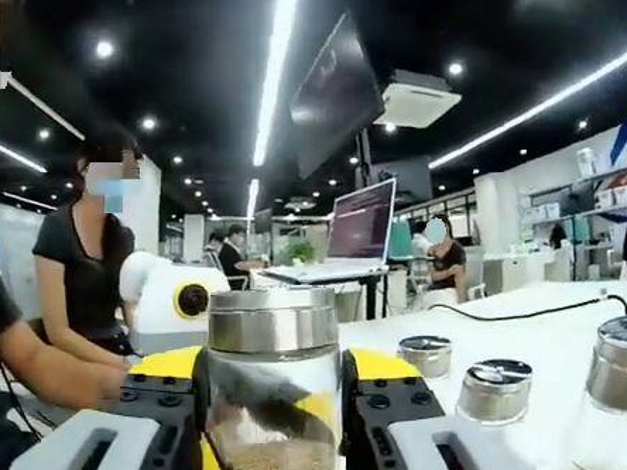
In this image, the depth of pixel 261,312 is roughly 9 cm.
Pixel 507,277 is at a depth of 282 cm.
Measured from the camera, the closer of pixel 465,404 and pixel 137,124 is pixel 465,404.
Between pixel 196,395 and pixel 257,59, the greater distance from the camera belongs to pixel 257,59.
